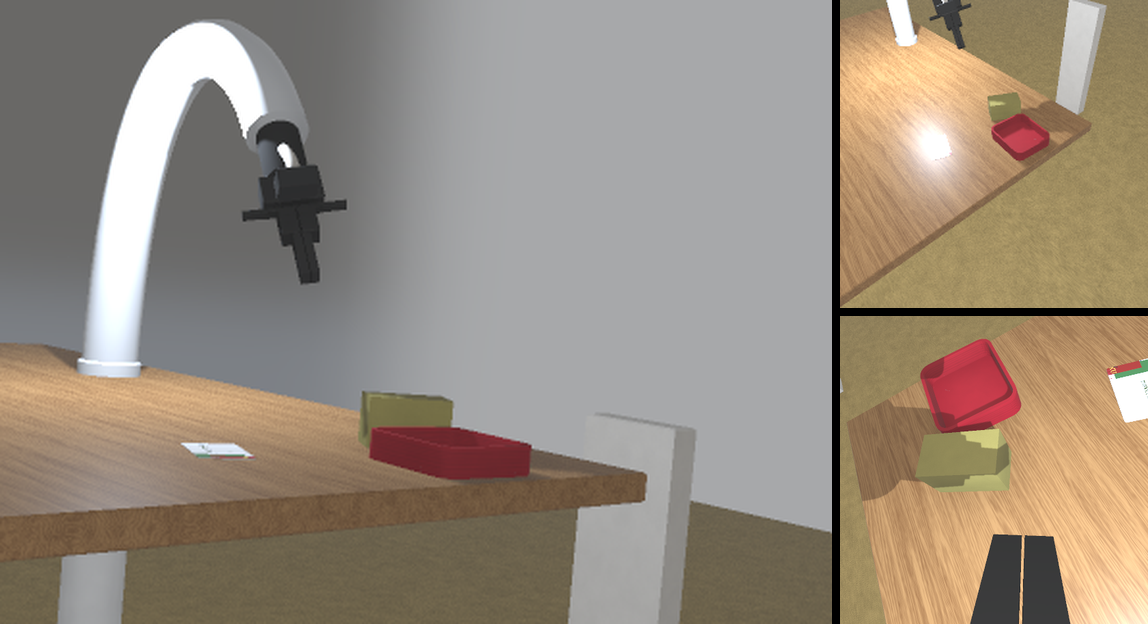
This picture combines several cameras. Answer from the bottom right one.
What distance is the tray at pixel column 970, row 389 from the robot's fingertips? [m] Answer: The tray at pixel column 970, row 389 is 0.312 metres away.
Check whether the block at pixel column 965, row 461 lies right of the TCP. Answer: No
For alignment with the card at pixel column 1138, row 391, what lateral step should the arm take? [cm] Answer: 13.6 centimetres right or so.
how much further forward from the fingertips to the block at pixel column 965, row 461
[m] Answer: Something like 0.161 metres.
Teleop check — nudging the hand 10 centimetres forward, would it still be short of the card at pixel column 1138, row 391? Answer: Yes
